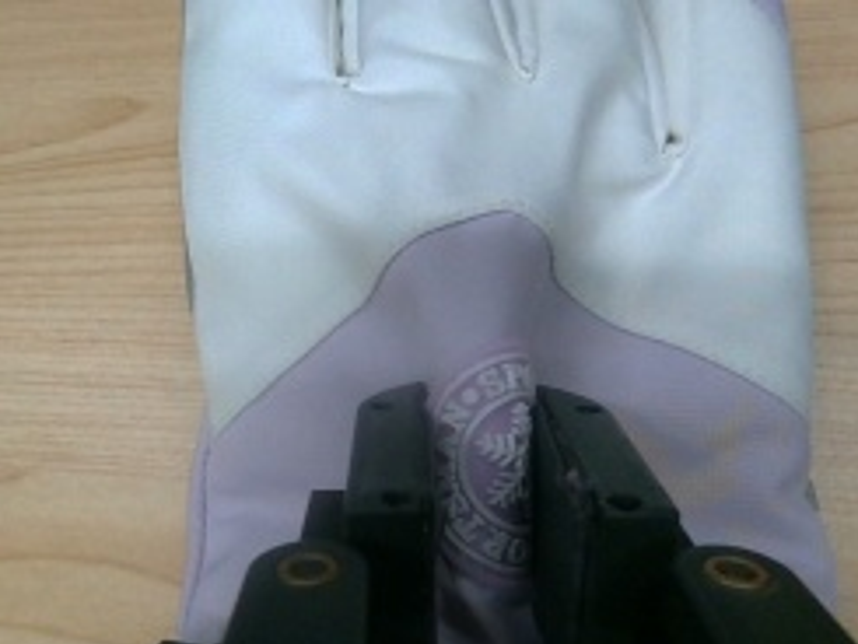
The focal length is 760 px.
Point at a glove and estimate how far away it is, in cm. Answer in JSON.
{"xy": [492, 176], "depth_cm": 10.2}
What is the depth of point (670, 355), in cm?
10.5
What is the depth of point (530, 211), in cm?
10.1
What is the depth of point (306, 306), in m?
0.107
